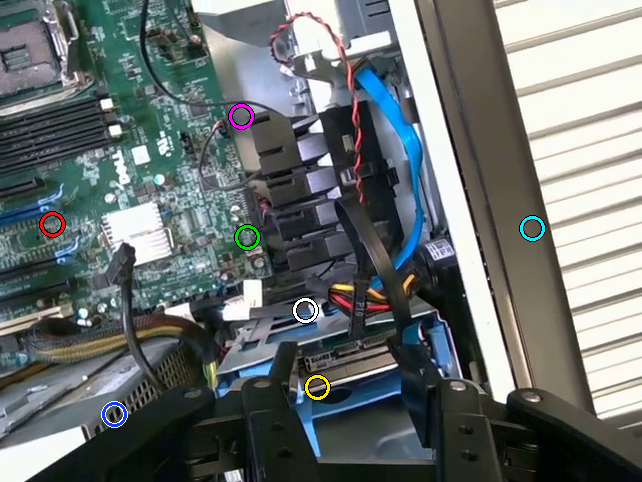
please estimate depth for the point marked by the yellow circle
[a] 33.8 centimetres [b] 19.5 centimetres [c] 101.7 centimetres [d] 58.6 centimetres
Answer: b
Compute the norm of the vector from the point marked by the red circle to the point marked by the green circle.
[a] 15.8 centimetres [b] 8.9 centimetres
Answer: a
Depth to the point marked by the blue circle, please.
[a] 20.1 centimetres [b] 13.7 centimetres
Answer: a
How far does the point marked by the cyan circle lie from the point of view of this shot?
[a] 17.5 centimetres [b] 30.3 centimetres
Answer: a
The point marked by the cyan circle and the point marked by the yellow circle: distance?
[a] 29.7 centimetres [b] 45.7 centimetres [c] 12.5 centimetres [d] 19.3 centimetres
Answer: c
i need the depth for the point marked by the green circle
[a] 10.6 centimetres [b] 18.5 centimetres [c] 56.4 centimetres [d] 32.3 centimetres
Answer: d
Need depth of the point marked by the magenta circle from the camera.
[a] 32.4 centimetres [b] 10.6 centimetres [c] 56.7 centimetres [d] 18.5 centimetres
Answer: a
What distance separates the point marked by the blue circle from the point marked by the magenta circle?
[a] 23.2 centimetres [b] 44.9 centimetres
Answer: a
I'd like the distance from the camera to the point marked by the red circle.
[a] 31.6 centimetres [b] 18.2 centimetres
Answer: a
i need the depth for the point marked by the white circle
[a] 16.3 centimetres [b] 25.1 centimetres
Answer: b
